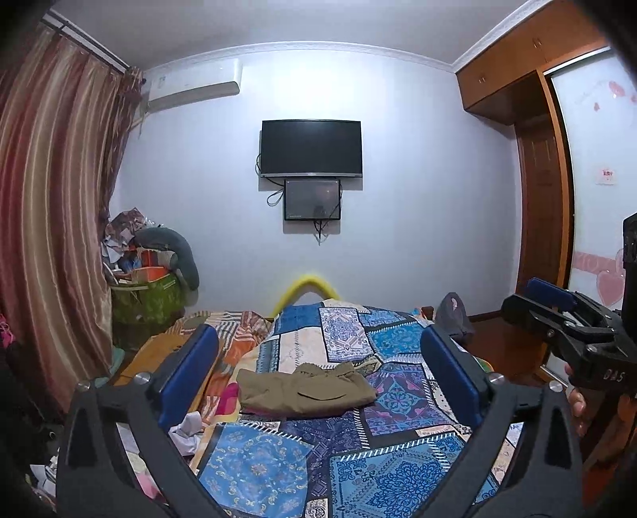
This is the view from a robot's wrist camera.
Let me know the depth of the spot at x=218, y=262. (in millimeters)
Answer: Depth: 1751 millimeters.
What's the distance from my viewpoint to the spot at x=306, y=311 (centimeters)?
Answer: 104 centimeters or so.
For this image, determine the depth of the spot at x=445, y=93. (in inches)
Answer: 66 inches from the camera.
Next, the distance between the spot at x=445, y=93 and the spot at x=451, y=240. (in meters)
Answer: Roughly 1.39 meters in a straight line.
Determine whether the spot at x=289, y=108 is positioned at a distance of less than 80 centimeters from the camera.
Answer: Nope
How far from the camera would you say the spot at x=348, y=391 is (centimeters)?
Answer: Close to 52 centimeters.
